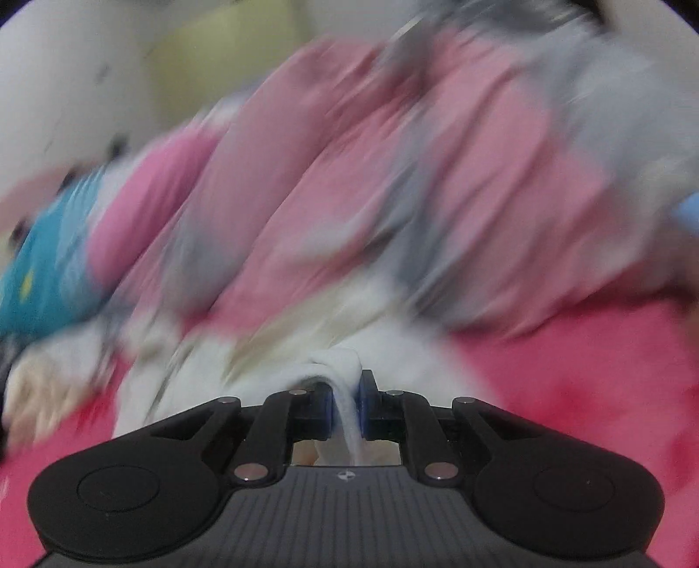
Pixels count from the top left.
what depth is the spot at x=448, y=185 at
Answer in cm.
28.3 cm, roughly.

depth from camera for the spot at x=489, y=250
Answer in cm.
Around 26.6 cm.

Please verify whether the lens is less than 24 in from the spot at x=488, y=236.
Yep

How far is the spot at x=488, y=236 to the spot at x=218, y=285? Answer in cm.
They're about 37.7 cm apart.

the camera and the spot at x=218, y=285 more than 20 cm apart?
Yep

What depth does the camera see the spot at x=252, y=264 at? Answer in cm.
Around 44.1 cm.

